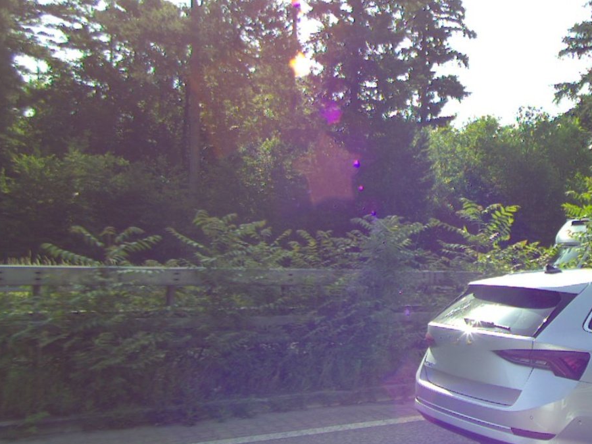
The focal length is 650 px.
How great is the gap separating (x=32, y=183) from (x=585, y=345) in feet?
101

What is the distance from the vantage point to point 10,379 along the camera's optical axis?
6.06 meters

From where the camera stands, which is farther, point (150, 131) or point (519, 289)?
point (150, 131)

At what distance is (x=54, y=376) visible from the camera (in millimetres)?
6271

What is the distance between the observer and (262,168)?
111 feet

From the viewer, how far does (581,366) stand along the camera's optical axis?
3.64 metres

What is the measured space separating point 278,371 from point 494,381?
1.26 meters

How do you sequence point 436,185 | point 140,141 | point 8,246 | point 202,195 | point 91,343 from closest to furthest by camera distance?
point 91,343 < point 8,246 < point 202,195 < point 436,185 < point 140,141

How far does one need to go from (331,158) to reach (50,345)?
2772 cm

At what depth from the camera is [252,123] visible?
40352 millimetres

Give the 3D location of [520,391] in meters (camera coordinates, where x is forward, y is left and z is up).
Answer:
(3.49, -1.27, -0.93)

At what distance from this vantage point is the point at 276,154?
3419 cm

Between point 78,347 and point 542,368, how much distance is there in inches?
181

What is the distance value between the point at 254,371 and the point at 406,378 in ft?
2.52

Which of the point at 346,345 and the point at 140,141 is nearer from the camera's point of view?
the point at 346,345

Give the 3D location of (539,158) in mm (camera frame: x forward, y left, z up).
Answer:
(37907, -14746, 3752)

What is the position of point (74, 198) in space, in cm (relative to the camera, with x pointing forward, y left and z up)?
(3218, 1014, 98)

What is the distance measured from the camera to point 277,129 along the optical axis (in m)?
41.2

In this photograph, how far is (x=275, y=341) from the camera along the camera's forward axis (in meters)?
3.17

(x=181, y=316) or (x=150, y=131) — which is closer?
(x=181, y=316)

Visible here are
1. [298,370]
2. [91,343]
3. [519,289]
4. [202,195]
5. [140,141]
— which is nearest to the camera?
[298,370]

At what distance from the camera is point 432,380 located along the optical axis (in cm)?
327

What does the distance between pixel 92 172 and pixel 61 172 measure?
1413 mm
